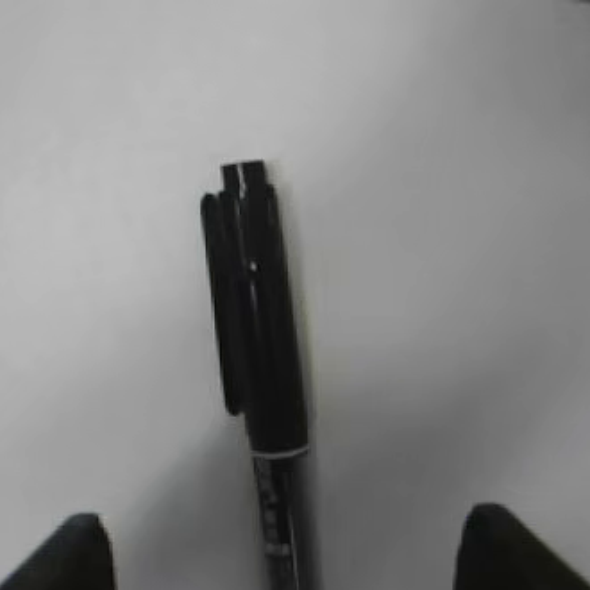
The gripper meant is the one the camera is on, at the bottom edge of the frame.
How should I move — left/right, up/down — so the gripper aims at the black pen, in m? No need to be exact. 0.00 meters to the left, 0.02 meters up
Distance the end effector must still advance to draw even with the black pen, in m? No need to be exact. 0.04 meters
